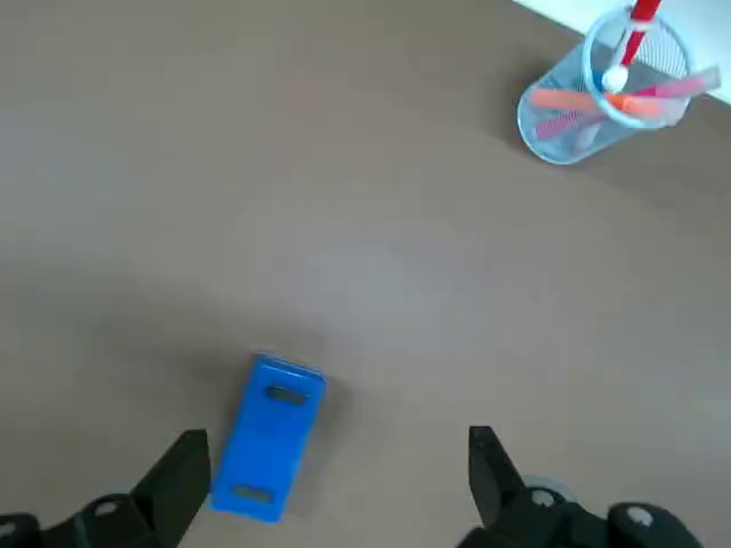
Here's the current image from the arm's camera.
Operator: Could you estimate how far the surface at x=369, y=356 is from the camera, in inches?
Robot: 14.1 in.
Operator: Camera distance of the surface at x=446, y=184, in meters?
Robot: 0.377 m.
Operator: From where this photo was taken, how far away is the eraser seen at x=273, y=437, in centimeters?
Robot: 31.4 cm.
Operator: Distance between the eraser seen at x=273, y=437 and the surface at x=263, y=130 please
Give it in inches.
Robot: 9.4 in.
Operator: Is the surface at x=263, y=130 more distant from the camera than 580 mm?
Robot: No.
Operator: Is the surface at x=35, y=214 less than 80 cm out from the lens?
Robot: Yes.
